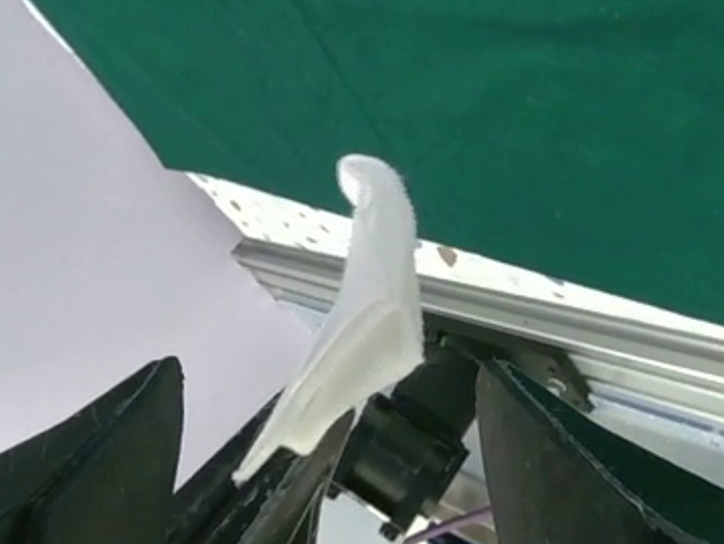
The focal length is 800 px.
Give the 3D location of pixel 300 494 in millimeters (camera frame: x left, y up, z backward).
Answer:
(13, -48, -172)

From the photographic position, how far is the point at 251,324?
834 millimetres

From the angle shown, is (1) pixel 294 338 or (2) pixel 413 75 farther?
(1) pixel 294 338

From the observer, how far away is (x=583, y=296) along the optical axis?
1.458 ft

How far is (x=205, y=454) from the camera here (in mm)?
819

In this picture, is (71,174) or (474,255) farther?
(71,174)

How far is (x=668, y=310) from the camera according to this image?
39.5cm

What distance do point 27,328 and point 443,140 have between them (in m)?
0.455

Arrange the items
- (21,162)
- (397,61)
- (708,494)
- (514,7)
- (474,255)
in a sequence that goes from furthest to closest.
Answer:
1. (21,162)
2. (474,255)
3. (397,61)
4. (514,7)
5. (708,494)

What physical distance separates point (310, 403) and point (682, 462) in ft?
1.513

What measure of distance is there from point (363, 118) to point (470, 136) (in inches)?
2.78

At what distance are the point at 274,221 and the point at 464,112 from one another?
32.1cm

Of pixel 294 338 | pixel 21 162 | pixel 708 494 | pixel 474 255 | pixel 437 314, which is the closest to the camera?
pixel 708 494

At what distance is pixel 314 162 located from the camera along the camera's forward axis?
50.3cm

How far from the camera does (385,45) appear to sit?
1.154 feet

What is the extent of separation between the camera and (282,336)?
861mm

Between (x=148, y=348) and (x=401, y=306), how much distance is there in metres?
0.649

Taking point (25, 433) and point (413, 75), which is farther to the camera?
point (25, 433)

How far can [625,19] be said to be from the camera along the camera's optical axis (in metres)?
0.260

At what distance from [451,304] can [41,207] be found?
1.194 feet

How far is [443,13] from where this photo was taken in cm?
31.1

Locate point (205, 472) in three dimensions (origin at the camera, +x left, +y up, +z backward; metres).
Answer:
(0.032, -0.041, -0.163)

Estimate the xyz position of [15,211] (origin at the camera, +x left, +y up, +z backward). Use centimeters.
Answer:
(29.1, 5.1, -65.7)
